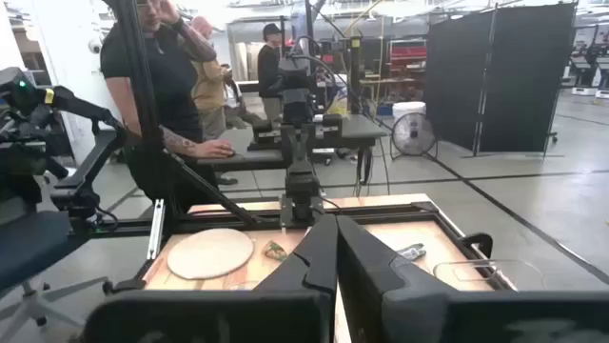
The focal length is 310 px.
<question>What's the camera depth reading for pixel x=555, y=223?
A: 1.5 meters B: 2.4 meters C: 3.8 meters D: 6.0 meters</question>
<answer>B</answer>
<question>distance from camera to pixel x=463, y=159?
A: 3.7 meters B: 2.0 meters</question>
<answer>A</answer>
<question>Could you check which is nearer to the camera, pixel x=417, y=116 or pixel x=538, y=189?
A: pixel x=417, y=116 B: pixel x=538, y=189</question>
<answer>B</answer>
